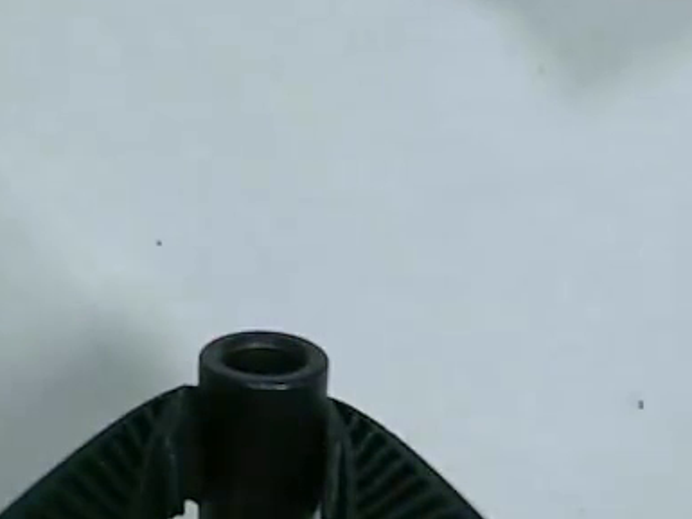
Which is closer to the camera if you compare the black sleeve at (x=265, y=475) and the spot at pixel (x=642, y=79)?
the black sleeve at (x=265, y=475)

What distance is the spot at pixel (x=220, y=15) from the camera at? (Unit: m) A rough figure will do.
about 0.17 meters

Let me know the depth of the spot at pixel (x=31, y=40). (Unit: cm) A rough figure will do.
about 17 centimeters

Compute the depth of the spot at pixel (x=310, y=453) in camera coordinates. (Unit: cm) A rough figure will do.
about 13 centimeters

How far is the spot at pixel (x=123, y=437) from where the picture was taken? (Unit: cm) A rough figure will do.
about 12 centimeters

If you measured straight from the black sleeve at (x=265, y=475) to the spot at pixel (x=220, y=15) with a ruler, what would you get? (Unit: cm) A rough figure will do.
about 10 centimeters

